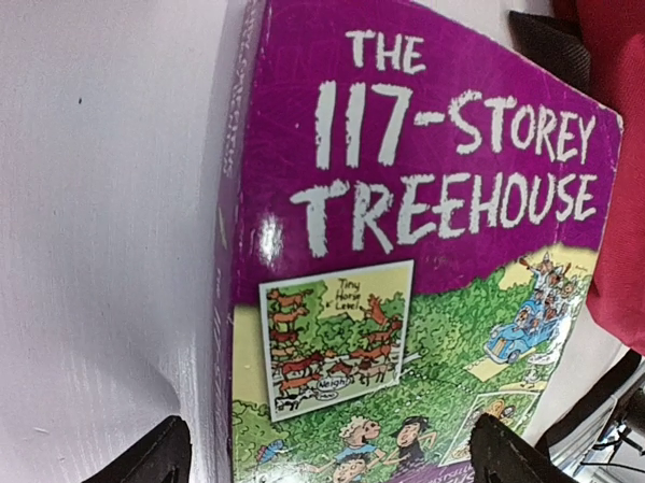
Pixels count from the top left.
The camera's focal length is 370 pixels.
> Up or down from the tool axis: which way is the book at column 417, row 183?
It's up in the gripper's frame.
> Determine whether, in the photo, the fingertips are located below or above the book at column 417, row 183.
The fingertips appear below the book at column 417, row 183 in the photo.
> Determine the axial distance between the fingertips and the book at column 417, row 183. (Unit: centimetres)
1.9 centimetres more.
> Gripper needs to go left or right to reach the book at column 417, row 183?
Right.
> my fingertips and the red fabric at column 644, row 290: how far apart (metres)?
My estimate: 0.175 metres.
